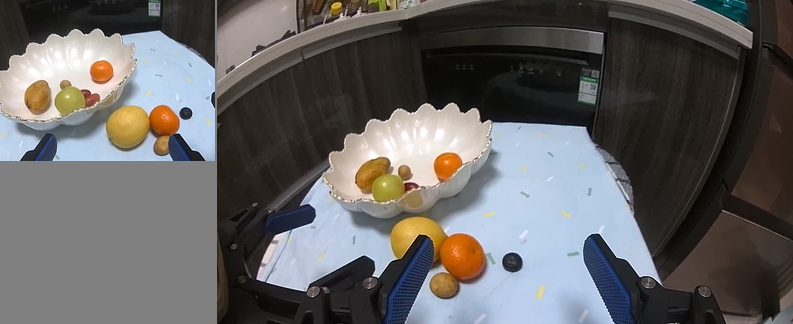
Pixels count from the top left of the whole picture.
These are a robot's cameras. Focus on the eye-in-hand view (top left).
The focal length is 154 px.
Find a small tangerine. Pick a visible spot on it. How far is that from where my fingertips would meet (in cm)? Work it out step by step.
Where the fingertips would meet: at (111, 133), depth ≈ 13.1 cm
Small tangerine: at (101, 71), depth ≈ 28.2 cm
Ahead = object depth - fingertip depth = 28.2 - 13.1 = 15.1 cm
Right of the fingertips ≈ -1.9 cm
Down from the fingertips ≈ -7.6 cm
Straight-line distance = √(ahead² + right² + down²) = √(15.1² + (-1.9)² + (-7.6)²) = 17.0 cm
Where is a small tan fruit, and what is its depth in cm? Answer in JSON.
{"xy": [161, 145], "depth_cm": 18.2}
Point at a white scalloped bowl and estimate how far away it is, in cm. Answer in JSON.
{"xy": [34, 53], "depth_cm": 33.3}
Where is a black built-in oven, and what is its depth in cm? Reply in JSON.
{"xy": [94, 8], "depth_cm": 50.3}
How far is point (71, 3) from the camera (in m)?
0.49
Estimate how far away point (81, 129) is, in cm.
23.3
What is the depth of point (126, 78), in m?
0.22
